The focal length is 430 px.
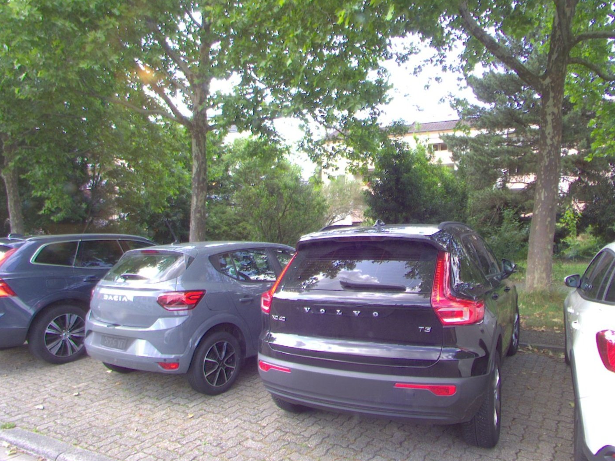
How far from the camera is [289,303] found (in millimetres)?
3110

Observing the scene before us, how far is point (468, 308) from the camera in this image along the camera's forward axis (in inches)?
106

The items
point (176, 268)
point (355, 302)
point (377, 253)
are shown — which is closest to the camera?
point (355, 302)

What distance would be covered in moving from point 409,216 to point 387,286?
13.0m

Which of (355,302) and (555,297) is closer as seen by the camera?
(355,302)

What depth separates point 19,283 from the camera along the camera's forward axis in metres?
5.44

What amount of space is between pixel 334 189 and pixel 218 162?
12.3 metres

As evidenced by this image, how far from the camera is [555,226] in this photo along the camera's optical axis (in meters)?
8.20

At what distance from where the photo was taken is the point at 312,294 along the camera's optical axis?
9.75 ft

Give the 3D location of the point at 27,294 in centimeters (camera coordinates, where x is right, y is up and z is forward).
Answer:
(-341, -76, 547)

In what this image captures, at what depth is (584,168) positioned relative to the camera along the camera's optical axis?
22.6 m

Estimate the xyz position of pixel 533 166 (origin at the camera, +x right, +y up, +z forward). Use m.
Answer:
(11.37, 3.10, 21.13)

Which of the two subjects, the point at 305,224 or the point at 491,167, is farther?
the point at 491,167

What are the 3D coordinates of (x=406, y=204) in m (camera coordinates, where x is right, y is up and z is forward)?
(3.53, 0.89, 15.15)

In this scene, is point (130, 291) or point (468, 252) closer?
point (468, 252)

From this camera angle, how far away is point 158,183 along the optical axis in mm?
22865

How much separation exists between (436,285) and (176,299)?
8.49 ft

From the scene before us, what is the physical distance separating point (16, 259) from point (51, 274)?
404 millimetres

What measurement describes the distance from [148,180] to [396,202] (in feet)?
48.2

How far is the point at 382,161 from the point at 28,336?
40.9 feet

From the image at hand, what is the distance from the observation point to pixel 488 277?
11.7 feet

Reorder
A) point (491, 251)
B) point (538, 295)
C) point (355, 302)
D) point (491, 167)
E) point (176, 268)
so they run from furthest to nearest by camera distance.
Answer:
1. point (491, 167)
2. point (538, 295)
3. point (491, 251)
4. point (176, 268)
5. point (355, 302)

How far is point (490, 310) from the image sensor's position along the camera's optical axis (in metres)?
2.86
